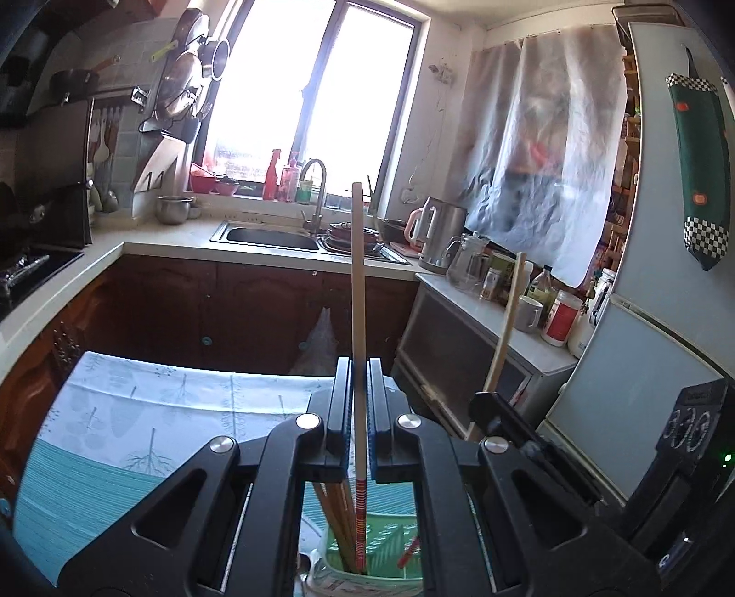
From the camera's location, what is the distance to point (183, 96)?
2.099ft

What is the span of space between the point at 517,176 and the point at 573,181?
26.1 centimetres

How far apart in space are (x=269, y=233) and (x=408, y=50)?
1312 millimetres

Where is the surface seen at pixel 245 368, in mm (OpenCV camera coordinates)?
(-414, 276, 915)

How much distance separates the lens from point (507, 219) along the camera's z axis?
994 millimetres

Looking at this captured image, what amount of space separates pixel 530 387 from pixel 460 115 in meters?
1.304

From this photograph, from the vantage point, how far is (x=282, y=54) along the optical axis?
3.301ft

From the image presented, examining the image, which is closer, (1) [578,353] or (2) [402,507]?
(2) [402,507]

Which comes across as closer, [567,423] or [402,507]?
[402,507]

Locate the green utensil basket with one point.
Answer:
[391,547]

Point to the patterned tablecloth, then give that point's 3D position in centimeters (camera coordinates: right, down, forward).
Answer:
[138, 427], at (-33.0, 20.3, 27.9)

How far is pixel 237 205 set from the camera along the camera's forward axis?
113.9cm

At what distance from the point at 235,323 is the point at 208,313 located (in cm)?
9.5

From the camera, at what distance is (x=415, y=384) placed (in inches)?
36.53

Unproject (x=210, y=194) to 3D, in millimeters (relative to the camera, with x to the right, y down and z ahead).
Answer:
(-676, -427, 1073)

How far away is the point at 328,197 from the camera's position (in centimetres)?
135.0

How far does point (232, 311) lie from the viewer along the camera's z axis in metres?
0.827

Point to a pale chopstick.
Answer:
(357, 322)

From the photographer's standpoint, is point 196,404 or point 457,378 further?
point 457,378

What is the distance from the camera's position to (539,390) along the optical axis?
1.780ft
